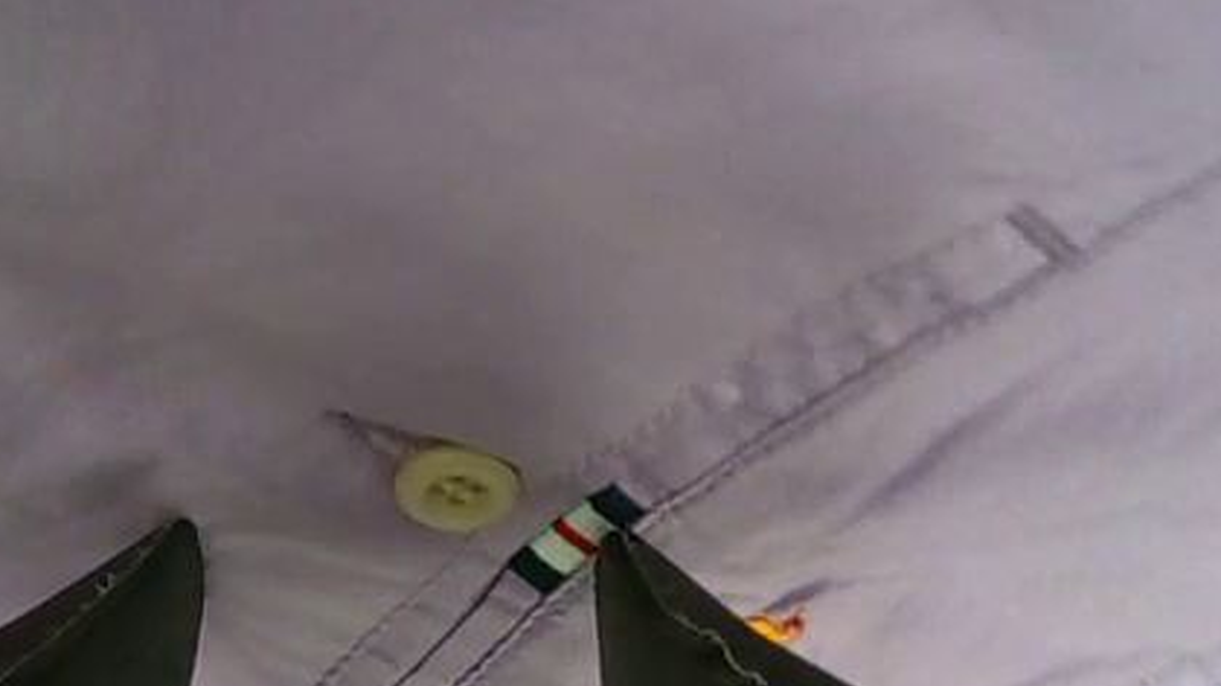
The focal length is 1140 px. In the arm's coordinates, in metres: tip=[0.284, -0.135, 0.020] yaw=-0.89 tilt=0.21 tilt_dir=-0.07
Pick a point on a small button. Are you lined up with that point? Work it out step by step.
Small button: at (452, 486)
Where the gripper would land: (394, 550)
Gap right in the image ≈ 0.006 m
Gap up in the image ≈ 0.017 m
Image right, in the arm's axes = (cos(yaw), sin(yaw)) = (cos(-0.89), sin(-0.89)) = (0.629, -0.777)
Image up, in the arm's axes = (-sin(yaw), cos(yaw)) = (0.777, 0.629)
Move = gap right * image right + gap up * image up = 0.006 * (0.629, -0.777) + 0.017 * (0.777, 0.629) = (0.017, 0.006) m
New position = tip + move = (0.284, -0.135) + (0.017, 0.006) = (0.301, -0.129) m
Length of the move = sqrt(0.017^2 + 0.006^2) = 0.018 m
Lined up (within 0.02 m)? 0.018 < 0.02, so yes
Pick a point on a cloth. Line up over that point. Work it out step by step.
Cloth: at (806, 132)
Where the gripper would land: (394, 550)
Gap right in the image ≈ 0.043 m
Gap up in the image ≈ 0.058 m
Image right, in the arm's axes = (cos(yaw), sin(yaw)) = (cos(-0.89), sin(-0.89)) = (0.629, -0.777)
Image up, in the arm's axes = (-sin(yaw), cos(yaw)) = (0.777, 0.629)
Move = gap right * image right + gap up * image up = 0.043 * (0.629, -0.777) + 0.058 * (0.777, 0.629) = (0.072, 0.003) m
New position = tip + move = (0.284, -0.135) + (0.072, 0.003) = (0.356, -0.132) m
Length of the move = sqrt(0.072^2 + 0.003^2) = 0.072 m
Lined up before moving (within 0.02 m)? 0.072 >= 0.02, so no
